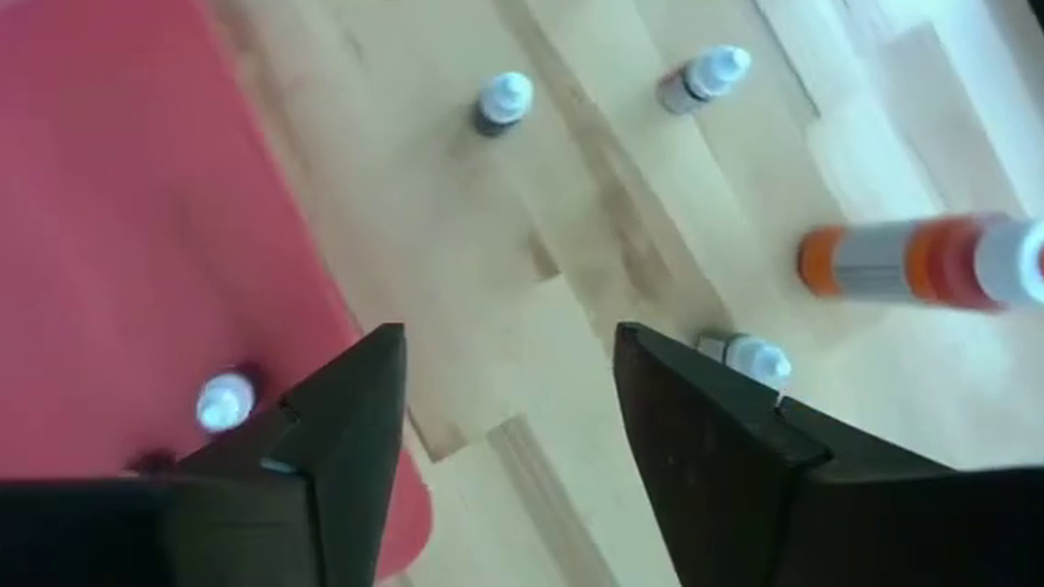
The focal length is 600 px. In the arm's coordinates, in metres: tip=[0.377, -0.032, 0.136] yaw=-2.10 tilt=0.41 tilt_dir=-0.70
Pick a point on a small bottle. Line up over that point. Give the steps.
Small bottle: pixel (703, 81)
Going straight down, the gripper lands at: (468, 317)
Offset right in the image ≈ 0.095 m
Offset up in the image ≈ 0.097 m
Image right, in the arm's axes = (cos(yaw), sin(yaw)) = (cos(-2.10), sin(-2.10)) = (-0.505, -0.863)
Image up, in the arm's axes = (-sin(yaw), cos(yaw)) = (0.863, -0.505)
Move = offset right · image right + offset up · image up = 0.095 · (-0.505, -0.863) + 0.097 · (0.863, -0.505) = (0.036, -0.131) m
Target = tip + move = (0.377, -0.032) + (0.036, -0.131) = (0.413, -0.163) m
Distance to move = √(0.036² + (-0.131)²) = 0.136 m
Lined up already (within 0.02 m)? 0.136 ≥ 0.02, so no
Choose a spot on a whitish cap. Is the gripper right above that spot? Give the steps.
Whitish cap: pixel (1017, 241)
Going straight down, the gripper lands at: (468, 317)
Offset right in the image ≈ 0.167 m
Offset up in the image ≈ 0.027 m
Image right, in the arm's axes = (cos(yaw), sin(yaw)) = (cos(-2.10), sin(-2.10)) = (-0.505, -0.863)
Image up, in the arm's axes = (-sin(yaw), cos(yaw)) = (0.863, -0.505)
Move = offset right · image right + offset up · image up = 0.167 · (-0.505, -0.863) + 0.027 · (0.863, -0.505) = (-0.061, -0.158) m
Target = tip + move = (0.377, -0.032) + (-0.061, -0.158) = (0.316, -0.190) m
Distance to move = √((-0.061)² + (-0.158)²) = 0.169 m
Lined up (within 0.02 m)? 0.169 ≥ 0.02, so no
